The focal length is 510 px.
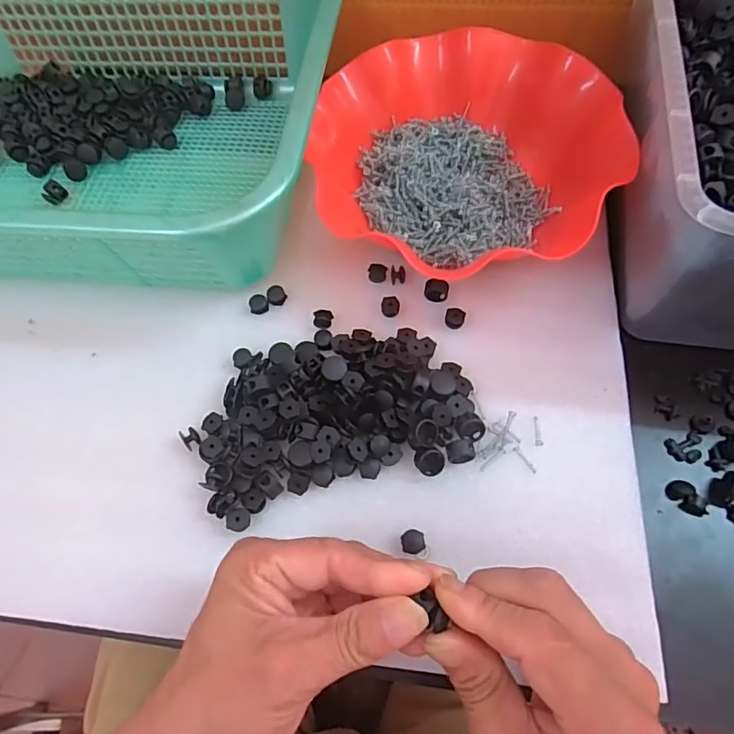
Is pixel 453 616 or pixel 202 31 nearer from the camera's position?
pixel 453 616

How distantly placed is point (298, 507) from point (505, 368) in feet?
0.53

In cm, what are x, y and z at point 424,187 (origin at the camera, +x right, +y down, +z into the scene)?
(4.3, -13.4, 38.3)

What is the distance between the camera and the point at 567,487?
12.11 inches

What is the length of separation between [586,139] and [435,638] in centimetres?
34.5

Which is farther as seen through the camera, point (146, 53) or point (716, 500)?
point (146, 53)

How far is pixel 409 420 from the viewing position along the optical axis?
1.033ft

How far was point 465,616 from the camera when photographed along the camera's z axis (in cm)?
20.3

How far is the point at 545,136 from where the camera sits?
1.312ft

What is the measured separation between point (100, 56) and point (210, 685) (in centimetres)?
54.1

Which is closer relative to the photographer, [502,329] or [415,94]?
[502,329]

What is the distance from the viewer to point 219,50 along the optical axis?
47.0 cm

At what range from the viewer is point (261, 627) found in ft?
0.69

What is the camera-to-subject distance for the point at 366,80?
1.345 ft

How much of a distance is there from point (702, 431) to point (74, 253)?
43.1 centimetres

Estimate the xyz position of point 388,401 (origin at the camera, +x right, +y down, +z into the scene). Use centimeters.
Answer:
(1.3, 2.1, 30.6)

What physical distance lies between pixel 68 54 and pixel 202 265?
12.84 inches

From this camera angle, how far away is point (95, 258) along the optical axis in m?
0.35

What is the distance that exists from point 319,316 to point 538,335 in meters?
0.15

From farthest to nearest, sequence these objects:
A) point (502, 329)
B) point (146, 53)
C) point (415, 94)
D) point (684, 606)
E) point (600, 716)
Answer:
point (146, 53) → point (415, 94) → point (502, 329) → point (684, 606) → point (600, 716)

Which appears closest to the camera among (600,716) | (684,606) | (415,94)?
(600,716)

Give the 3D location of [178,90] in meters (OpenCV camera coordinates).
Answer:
(-0.174, -0.256, 0.475)

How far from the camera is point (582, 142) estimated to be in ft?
1.23
